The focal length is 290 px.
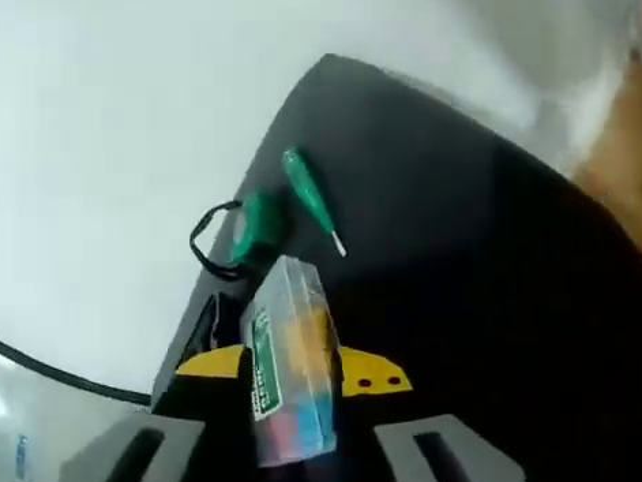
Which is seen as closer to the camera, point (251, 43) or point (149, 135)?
point (251, 43)

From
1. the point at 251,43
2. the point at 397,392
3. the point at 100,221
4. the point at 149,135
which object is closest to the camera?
the point at 397,392

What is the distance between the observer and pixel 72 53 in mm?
204

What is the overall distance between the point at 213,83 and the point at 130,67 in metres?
0.116

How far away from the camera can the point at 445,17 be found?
296mm

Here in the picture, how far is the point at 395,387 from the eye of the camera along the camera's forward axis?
0.264ft

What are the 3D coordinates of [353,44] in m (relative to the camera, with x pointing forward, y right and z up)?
(0.310, 0.048, 0.252)

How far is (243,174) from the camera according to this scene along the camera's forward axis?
402 mm

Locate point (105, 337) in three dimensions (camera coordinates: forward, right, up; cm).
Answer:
(59.4, -57.5, -28.3)

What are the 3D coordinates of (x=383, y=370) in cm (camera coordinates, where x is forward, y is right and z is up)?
(9.2, 2.2, -4.5)

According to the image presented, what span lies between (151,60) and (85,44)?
0.106 meters

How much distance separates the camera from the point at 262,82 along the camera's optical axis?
320 mm

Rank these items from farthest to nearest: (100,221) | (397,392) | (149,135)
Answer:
(100,221) > (149,135) > (397,392)

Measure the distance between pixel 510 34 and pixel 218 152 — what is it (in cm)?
53.3

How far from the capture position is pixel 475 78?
1.228ft

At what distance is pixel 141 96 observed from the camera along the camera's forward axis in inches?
11.11

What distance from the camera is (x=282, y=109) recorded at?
1.142 feet

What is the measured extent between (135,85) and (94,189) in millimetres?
184

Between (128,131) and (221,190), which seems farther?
(221,190)

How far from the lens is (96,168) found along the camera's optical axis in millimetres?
323

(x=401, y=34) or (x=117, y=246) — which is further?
(x=117, y=246)

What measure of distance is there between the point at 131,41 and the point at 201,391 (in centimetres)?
37.7

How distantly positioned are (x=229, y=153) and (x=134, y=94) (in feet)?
0.527
